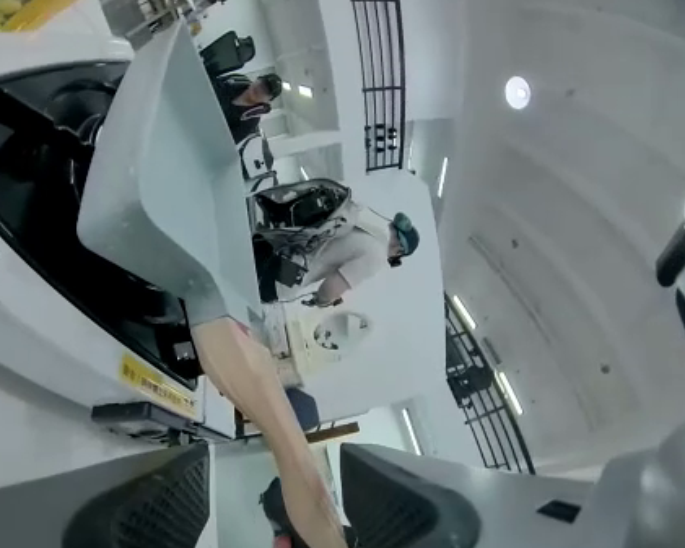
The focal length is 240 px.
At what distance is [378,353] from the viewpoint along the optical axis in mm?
2394

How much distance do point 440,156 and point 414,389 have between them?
16.942ft

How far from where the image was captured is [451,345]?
13.726 ft

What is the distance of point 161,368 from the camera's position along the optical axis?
0.12 m

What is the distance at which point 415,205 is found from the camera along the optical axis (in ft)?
12.67

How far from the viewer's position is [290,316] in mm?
2300

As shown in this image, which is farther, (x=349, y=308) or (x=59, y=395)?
(x=349, y=308)

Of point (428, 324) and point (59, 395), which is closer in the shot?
point (59, 395)

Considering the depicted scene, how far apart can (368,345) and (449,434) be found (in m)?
2.50

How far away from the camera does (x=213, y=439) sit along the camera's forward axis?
0.17 meters

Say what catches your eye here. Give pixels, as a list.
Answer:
- pan (152, 168)
- handle (283, 441)

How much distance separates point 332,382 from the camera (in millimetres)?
2162

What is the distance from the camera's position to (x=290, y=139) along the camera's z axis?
157.75 inches

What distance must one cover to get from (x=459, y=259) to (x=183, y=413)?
7.19m

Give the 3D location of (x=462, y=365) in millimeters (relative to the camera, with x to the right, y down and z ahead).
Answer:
(2109, 1463, 3971)

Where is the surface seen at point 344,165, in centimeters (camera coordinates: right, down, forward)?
(8.0, -204.1, 460.7)

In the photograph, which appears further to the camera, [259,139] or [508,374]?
[508,374]

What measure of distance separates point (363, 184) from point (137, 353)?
14.302 feet
